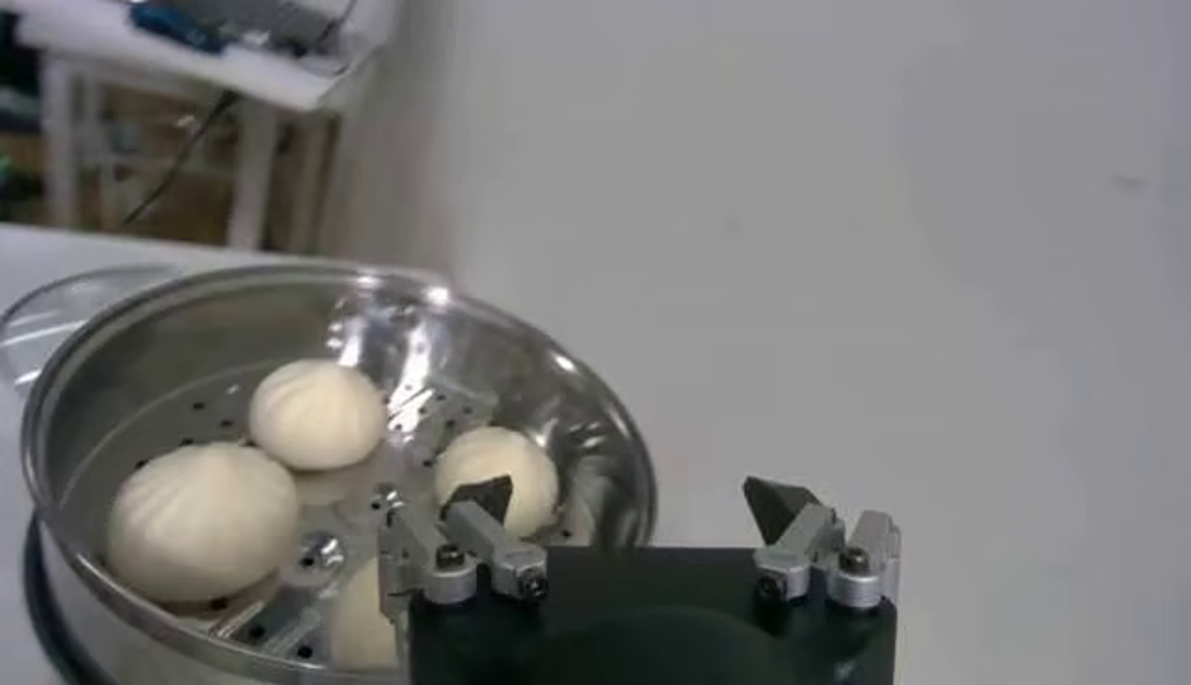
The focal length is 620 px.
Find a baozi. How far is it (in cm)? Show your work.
Pixel: (321, 412)
Opposite edges: (318, 360), (318, 470)
Apparent span = 470 − 360 = 110 px
True span ≈ 6.8 cm
Depth = focal length × true span ÷ apparent span = 620 × 6.8 ÷ 110 = 38.3 cm
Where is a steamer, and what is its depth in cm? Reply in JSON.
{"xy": [561, 373], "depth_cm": 44.7}
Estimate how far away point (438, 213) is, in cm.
125.5
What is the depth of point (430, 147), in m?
1.286
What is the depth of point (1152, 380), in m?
0.293
